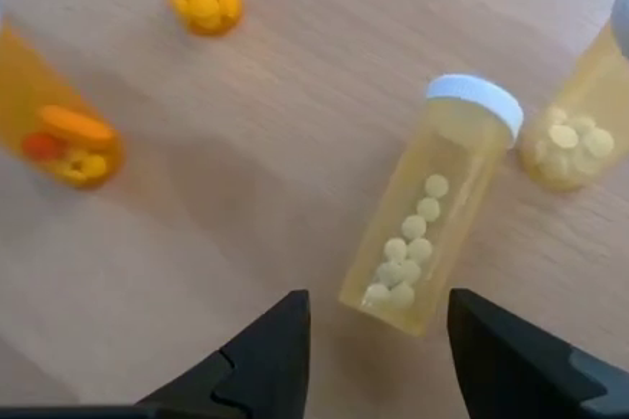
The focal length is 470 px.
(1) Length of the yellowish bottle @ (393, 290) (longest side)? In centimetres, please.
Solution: Approximately 6.1 cm
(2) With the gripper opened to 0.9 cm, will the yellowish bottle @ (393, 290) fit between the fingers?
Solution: No
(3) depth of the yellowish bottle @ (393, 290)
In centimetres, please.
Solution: Approximately 11.0 cm
